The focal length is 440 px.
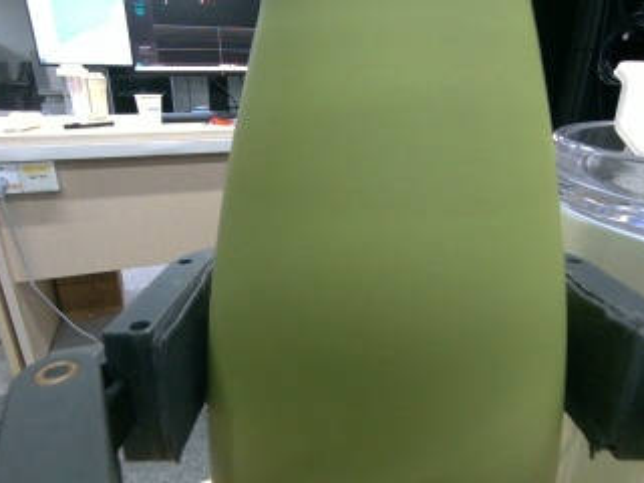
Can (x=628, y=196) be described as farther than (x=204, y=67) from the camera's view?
No

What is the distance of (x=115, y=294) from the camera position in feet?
5.757

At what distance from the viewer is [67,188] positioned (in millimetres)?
1240

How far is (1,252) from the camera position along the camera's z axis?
1240mm

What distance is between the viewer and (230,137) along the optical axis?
1308 mm

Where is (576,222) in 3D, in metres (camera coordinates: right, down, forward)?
(0.068, -0.005, 0.114)

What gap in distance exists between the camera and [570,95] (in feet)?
3.996

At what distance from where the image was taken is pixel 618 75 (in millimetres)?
138

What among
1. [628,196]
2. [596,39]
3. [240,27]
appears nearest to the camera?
[628,196]

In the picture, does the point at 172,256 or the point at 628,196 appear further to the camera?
the point at 172,256

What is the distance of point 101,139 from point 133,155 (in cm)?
9.0

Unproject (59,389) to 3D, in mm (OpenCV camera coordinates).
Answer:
(-37, 21, 62)

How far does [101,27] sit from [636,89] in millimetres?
4180

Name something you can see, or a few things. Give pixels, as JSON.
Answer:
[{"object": "green bottle", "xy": [385, 250]}]

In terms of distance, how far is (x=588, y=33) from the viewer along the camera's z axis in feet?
3.708

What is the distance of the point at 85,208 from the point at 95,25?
116.48 inches

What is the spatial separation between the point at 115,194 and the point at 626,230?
1.370m

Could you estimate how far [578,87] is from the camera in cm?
118.3
